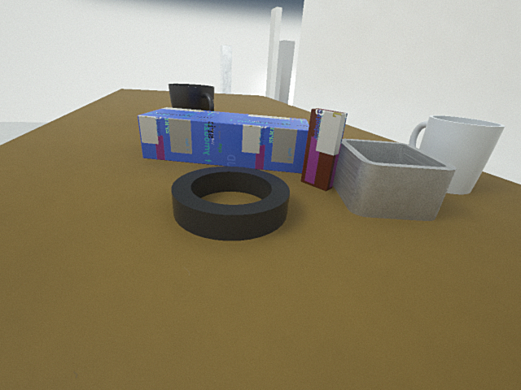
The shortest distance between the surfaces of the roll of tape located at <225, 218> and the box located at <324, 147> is 5.8 centimeters.
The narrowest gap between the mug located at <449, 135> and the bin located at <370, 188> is 3.2 centimeters.
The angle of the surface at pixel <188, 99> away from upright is 5°.
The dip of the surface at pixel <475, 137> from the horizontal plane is 89°.
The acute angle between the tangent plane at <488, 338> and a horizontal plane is 0°.
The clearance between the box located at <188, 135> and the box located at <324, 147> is 2.0 centimeters.
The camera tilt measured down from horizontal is 26°.
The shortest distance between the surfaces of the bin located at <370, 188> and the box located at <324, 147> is 0.4 centimeters.
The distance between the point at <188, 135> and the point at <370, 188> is 23.9 centimeters.
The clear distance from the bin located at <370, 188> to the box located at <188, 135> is 3.7 centimeters.
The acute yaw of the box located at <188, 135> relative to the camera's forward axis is 87°.
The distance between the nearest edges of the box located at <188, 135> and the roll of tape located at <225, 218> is 6.2 centimeters.
